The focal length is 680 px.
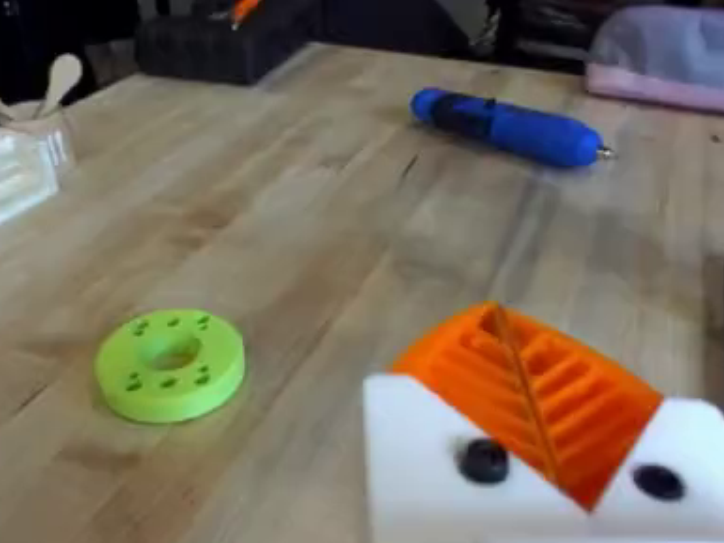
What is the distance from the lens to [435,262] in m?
0.532

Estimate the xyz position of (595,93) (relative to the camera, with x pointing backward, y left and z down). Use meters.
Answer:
(-0.841, -0.277, -0.212)

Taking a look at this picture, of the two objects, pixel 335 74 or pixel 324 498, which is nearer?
pixel 324 498

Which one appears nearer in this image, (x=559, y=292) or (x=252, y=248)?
(x=559, y=292)

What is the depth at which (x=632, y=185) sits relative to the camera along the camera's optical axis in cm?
64.9

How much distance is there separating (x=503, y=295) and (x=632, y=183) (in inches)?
9.36

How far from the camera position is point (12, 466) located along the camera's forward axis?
0.354m

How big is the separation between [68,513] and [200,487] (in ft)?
0.216

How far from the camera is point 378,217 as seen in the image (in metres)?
0.589

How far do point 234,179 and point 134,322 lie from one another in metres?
0.245

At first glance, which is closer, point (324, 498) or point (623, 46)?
point (324, 498)

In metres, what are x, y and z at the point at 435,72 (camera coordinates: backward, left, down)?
(-0.912, -0.095, -0.259)

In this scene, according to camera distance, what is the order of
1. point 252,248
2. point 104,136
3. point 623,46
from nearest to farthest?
1. point 252,248
2. point 104,136
3. point 623,46

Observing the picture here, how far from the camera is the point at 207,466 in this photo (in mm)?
359

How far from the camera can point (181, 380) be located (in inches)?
15.19

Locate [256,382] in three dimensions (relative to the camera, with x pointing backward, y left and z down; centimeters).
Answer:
(-41.6, 6.5, 6.8)

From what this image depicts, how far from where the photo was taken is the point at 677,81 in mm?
788

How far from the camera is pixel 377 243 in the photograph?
55.4 cm

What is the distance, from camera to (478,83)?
878mm

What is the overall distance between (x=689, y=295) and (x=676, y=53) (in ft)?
1.292

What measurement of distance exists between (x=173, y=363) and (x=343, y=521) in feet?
0.500

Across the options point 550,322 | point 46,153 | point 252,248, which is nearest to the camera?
point 550,322

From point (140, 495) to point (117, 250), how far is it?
9.68 inches
